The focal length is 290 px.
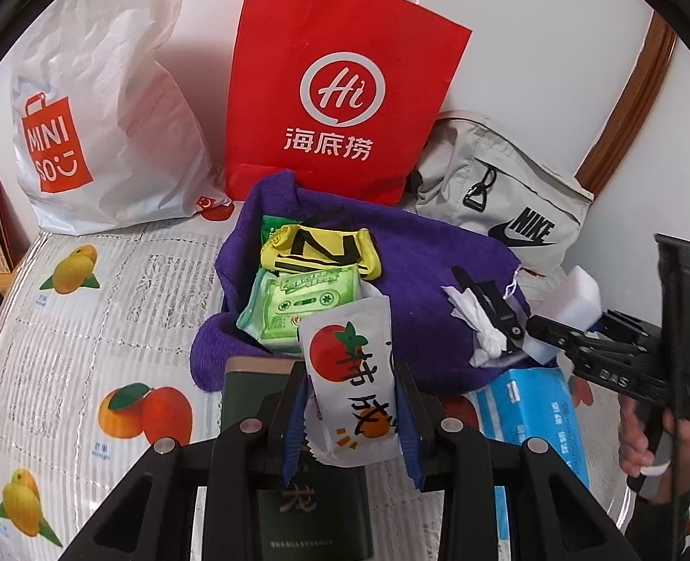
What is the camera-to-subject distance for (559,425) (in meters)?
0.180

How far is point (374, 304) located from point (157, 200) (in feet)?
0.843

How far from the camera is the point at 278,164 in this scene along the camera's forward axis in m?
0.309

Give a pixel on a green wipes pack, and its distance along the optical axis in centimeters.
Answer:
[303, 304], 19.8 centimeters

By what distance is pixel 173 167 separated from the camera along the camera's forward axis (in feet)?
0.786

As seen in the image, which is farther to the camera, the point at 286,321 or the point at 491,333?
the point at 491,333

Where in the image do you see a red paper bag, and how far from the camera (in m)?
(345, 85), 0.246 m

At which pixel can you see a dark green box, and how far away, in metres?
(307, 513), 0.109 metres

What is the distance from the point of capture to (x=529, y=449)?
0.194ft

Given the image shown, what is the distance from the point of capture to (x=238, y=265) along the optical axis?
0.230 metres

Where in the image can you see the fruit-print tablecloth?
(94, 299)

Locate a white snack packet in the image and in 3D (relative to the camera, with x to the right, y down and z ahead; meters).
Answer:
(350, 385), at (0.002, 0.040, 0.106)

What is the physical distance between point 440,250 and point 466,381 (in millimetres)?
194

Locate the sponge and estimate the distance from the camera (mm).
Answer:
(578, 299), 175 mm

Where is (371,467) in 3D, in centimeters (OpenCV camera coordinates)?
(1.9, 14.1, 18.7)

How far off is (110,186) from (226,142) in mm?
137

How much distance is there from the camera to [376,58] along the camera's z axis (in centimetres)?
22.4

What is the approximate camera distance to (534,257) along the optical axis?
0.403 meters

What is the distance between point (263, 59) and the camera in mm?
211

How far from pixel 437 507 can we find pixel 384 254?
0.268 meters

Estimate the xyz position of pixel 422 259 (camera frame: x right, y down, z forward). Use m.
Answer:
(0.096, -0.027, 0.351)

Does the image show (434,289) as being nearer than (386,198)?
Yes

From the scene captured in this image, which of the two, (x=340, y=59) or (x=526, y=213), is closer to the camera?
(x=340, y=59)
